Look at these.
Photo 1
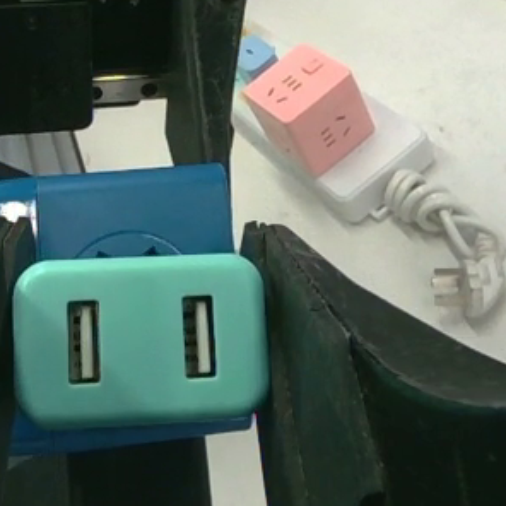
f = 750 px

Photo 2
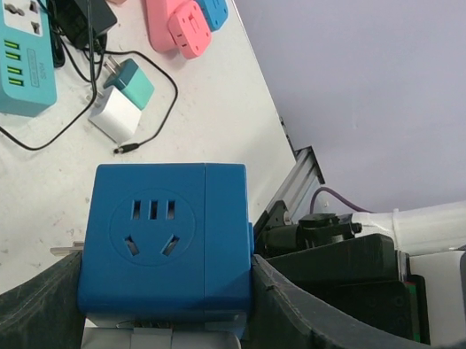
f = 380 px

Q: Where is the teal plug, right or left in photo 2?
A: left
